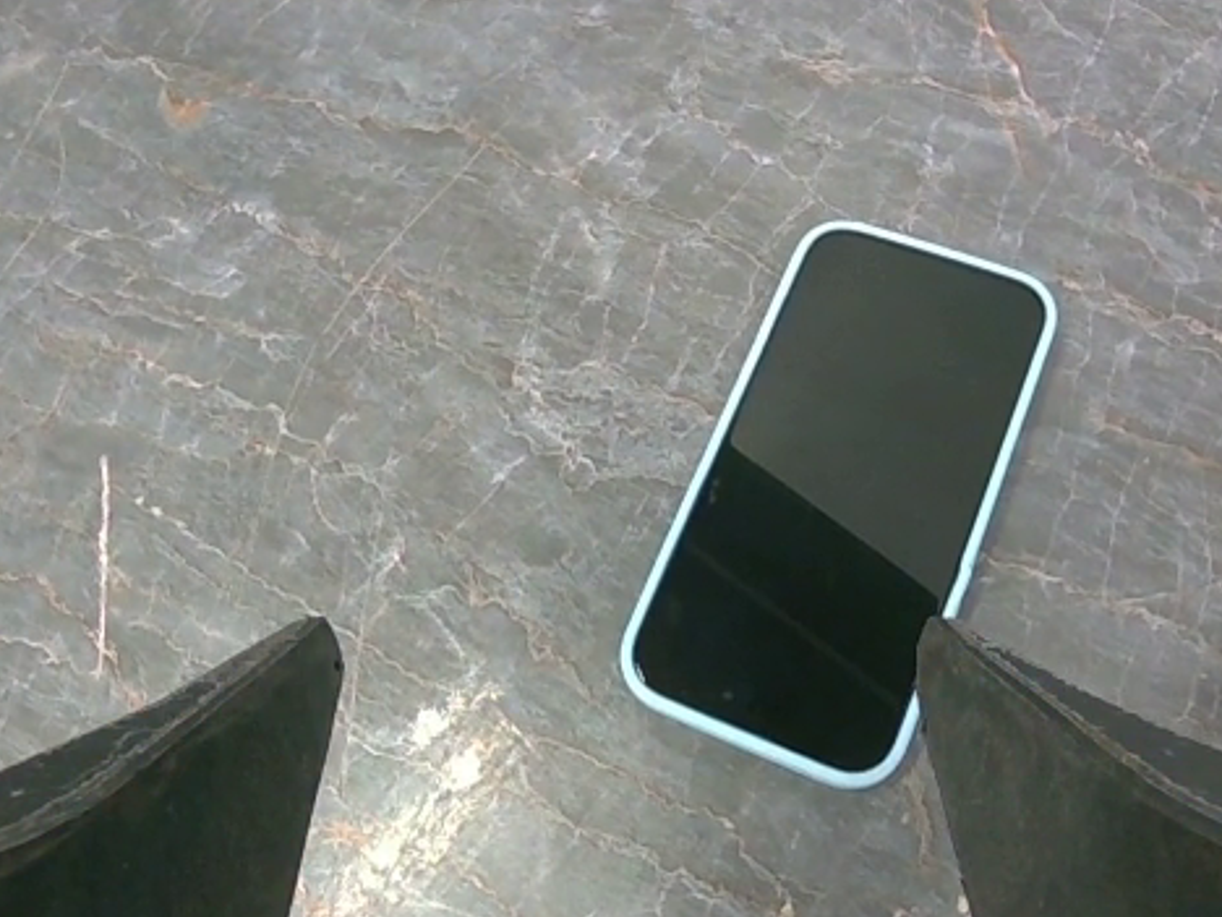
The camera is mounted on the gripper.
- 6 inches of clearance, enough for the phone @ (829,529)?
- Yep.
